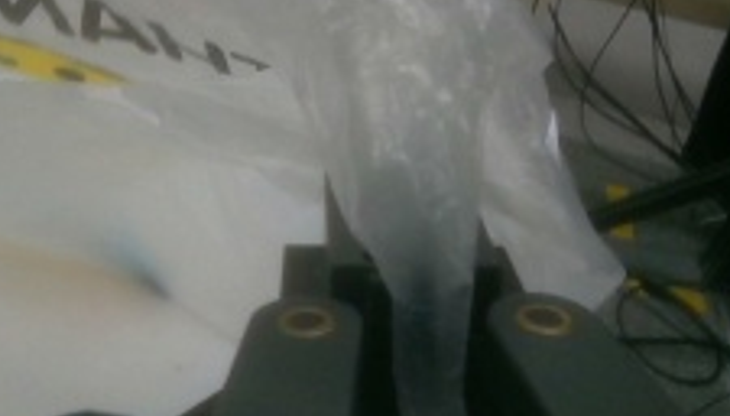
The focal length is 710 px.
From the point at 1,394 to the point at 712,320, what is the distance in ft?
4.362

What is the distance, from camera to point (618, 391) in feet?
0.206

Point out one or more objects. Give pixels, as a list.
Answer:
- bag [423, 209]

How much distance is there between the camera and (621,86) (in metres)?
1.899

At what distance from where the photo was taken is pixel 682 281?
55.38 inches

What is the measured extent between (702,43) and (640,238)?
19.89 inches

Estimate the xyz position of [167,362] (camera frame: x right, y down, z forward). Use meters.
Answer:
(-0.081, 0.062, 0.286)

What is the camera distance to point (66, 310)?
296 mm

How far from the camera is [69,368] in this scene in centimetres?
27.6

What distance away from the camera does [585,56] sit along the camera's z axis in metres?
1.871

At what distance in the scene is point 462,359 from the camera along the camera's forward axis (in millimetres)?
80

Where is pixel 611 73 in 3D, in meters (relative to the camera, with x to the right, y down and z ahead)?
(0.650, -0.360, 1.889)

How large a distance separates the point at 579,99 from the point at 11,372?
1857mm

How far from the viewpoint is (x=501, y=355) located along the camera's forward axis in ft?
0.228
